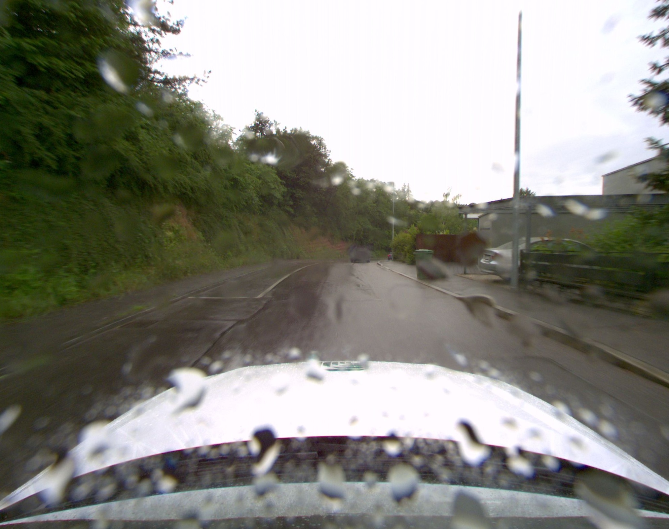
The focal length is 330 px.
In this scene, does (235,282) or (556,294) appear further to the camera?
(235,282)

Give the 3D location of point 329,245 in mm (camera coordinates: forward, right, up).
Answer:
(53070, -815, 3114)

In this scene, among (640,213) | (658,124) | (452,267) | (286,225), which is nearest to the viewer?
(658,124)

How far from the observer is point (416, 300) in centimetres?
798

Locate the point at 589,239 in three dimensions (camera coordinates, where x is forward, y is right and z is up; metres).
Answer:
(7.02, 5.48, 0.55)

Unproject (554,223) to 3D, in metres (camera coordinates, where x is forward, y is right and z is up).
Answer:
(11.84, 8.01, 1.50)

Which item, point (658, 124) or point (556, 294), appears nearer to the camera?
point (658, 124)

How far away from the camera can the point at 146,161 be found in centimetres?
1072

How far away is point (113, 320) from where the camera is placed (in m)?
5.76

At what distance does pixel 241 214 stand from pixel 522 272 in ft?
67.2

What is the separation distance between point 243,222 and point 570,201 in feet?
62.5

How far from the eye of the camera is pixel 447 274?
43.3 feet

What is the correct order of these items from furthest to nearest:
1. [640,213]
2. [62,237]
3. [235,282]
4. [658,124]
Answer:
[235,282]
[62,237]
[640,213]
[658,124]

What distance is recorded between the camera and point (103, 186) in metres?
9.22

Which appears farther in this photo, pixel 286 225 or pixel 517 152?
pixel 286 225

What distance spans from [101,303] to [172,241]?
215 inches

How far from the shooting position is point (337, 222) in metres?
59.6

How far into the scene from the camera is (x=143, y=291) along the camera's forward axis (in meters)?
8.68

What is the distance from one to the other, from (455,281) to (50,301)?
10427 mm

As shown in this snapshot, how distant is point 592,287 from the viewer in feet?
20.0

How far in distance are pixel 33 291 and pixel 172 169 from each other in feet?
25.5

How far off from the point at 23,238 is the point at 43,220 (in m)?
0.65

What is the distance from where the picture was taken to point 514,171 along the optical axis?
7.97m
